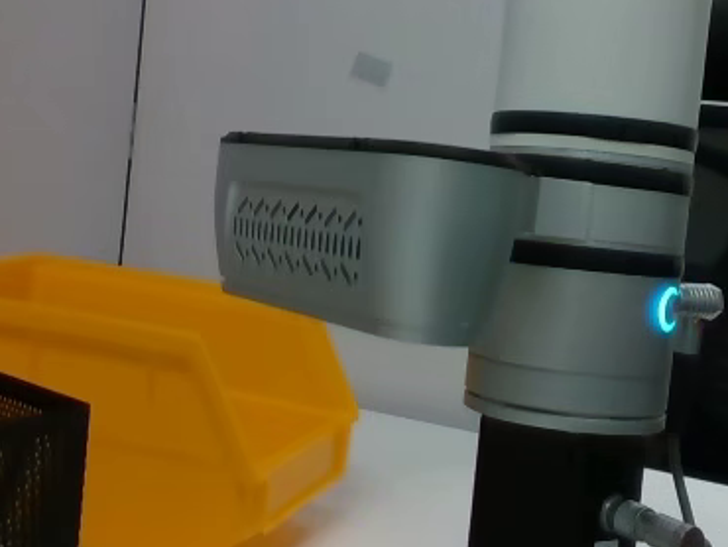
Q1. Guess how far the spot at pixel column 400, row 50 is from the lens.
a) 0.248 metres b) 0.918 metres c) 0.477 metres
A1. b

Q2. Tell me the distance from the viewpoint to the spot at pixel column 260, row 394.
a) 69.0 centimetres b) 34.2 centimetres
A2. a

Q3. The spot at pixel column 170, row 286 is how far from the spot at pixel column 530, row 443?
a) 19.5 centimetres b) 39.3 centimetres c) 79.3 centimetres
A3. b

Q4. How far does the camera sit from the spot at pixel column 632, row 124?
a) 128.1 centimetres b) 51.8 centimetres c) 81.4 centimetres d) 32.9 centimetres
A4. d

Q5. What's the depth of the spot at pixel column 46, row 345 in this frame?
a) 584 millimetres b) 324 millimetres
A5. a

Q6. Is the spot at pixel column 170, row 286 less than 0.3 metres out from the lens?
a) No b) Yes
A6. a

